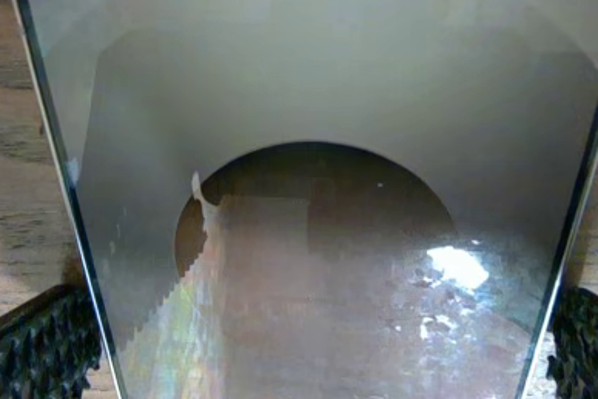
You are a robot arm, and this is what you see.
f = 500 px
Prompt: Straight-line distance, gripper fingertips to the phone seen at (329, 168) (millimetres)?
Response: About 35 millimetres straight-line.

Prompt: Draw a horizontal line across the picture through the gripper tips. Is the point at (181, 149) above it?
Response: Yes.

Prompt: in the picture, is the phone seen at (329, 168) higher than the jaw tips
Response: Yes.

